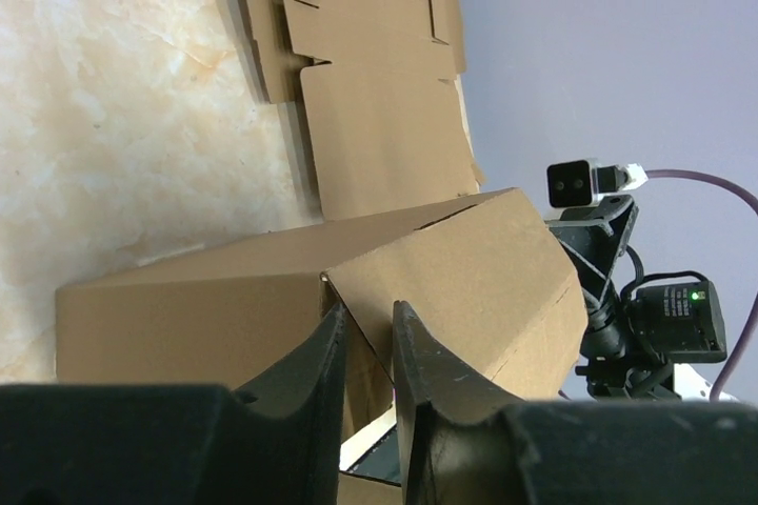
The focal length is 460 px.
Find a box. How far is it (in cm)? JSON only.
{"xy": [195, 318], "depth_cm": 19.6}
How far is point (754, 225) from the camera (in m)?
0.671
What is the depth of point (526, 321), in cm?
21.2
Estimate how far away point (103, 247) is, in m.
0.335
